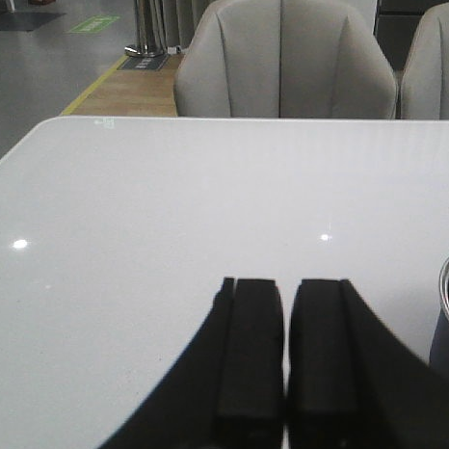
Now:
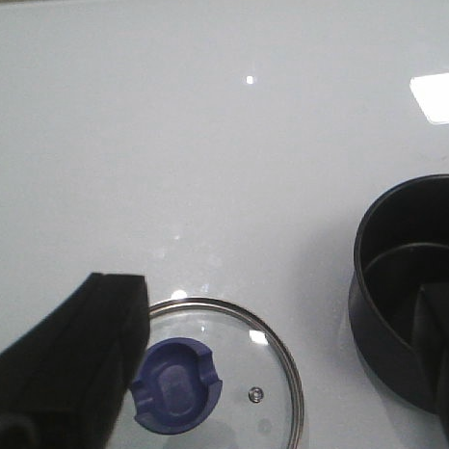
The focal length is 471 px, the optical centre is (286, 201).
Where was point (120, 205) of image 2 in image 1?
[224, 254]
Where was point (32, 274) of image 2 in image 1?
[144, 294]
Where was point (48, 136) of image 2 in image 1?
[172, 200]
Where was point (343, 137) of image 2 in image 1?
[425, 226]
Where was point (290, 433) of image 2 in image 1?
out of view
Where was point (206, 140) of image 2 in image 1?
[301, 215]
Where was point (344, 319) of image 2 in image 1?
hidden
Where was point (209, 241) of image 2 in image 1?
hidden
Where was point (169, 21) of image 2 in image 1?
[277, 134]
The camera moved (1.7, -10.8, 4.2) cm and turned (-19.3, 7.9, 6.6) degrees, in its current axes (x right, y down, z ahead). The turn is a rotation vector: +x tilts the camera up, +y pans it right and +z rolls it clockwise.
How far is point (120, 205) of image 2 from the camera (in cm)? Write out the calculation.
Match in image 1: (224, 254)
Lens distortion: small
With the camera's turn undone = (224, 254) rotated by (19.3, -7.9, -6.6) degrees = (152, 104)
Shift in y = 104 - 205 = -101 px
Pixels from centre = 104 - 201 = -97 px
Depth = (focal length × move down - pixels from centre × move ahead) / shift = (471 × (-10.8) - (-97) × 4.2) / (-101) = (-5086.8 - (-407.4)) / (-101) = -4679.4 / (-101) = 46.3 cm
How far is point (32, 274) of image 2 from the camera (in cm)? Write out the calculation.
Match in image 1: (144, 294)
Lens distortion: small
With the camera's turn undone = (144, 294) rotated by (19.3, -7.9, -6.6) degrees = (75, 155)
Shift in y = 155 - 274 = -119 px
Pixels from centre = 155 - 201 = -46 px
Depth = (focal length × move down - pixels from centre × move ahead) / shift = (471 × (-10.8) - (-46) × 4.2) / (-119) = (-5086.8 - (-193.2)) / (-119) = -4893.6 / (-119) = 41.1 cm
